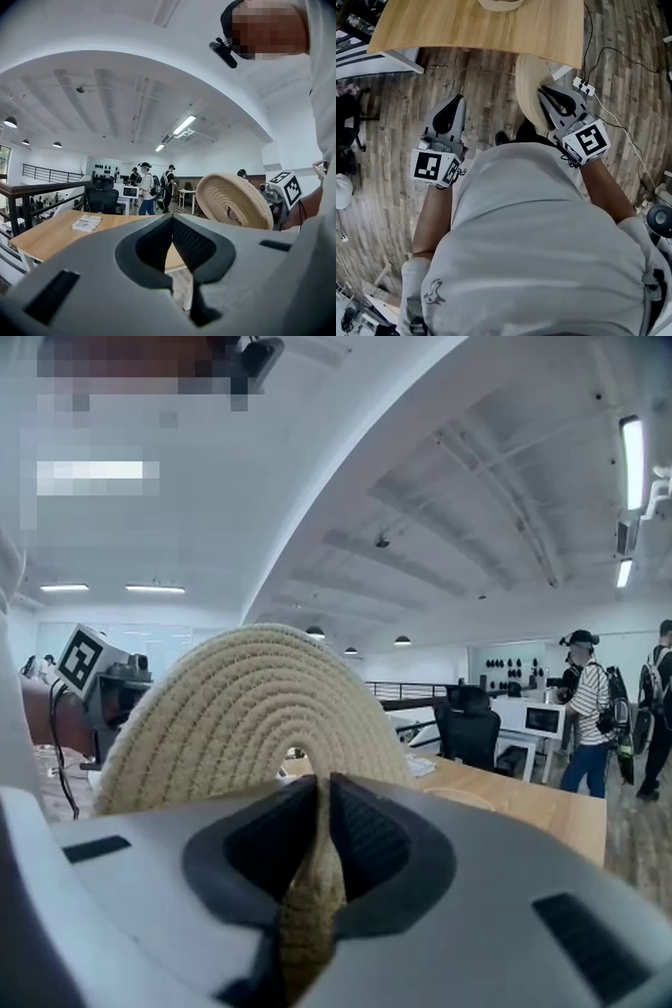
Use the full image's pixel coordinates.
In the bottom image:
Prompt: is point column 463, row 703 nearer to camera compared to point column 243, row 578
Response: yes

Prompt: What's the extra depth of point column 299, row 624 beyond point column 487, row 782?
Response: about 6.31 m

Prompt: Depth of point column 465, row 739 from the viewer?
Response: about 1.32 m

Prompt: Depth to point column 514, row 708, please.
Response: about 1.50 m

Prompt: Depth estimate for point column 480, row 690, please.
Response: about 1.21 m

